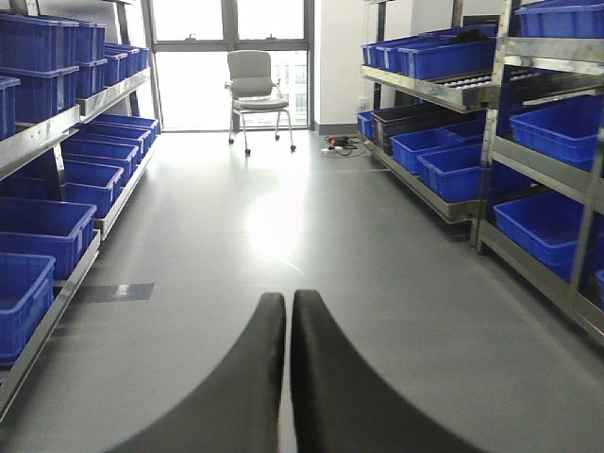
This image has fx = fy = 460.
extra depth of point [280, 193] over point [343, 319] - 1.4 metres
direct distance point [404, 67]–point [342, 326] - 1.7 metres
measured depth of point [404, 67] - 2.8 metres
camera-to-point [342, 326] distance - 1.8 metres
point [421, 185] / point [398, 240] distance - 0.4 metres
